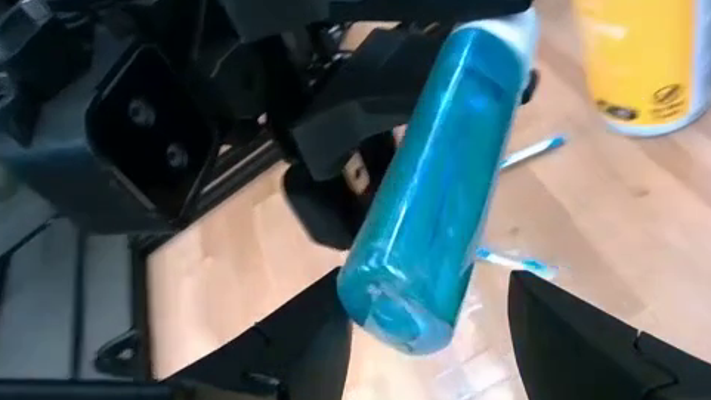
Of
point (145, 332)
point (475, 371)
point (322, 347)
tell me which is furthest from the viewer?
point (145, 332)

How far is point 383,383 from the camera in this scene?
18.12 inches

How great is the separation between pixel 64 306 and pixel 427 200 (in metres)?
2.782

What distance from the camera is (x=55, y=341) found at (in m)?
2.302

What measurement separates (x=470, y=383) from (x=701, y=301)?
19.9cm

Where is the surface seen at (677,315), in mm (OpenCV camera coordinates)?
(256, 92, 360)

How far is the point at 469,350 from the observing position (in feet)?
1.420

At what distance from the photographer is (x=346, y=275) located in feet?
0.280

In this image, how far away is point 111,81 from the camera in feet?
0.428

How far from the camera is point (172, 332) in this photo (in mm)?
645

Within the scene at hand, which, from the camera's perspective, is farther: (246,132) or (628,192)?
(628,192)

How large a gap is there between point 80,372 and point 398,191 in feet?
8.023

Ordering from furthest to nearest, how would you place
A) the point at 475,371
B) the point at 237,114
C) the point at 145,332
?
the point at 145,332, the point at 475,371, the point at 237,114

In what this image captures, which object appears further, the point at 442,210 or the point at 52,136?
the point at 52,136

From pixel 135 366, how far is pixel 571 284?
1.762ft

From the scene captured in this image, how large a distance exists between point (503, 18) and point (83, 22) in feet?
0.377

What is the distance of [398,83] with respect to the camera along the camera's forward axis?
154mm

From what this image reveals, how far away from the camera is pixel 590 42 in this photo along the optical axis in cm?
39.1

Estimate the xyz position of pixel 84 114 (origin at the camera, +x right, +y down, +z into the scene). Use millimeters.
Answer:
(-66, -21, 122)

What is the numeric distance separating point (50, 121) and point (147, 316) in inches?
24.53

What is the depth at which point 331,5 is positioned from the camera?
0.129 metres

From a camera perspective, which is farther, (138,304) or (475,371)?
(138,304)

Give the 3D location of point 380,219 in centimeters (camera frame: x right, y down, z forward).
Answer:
(0.5, 0.3, 8.6)
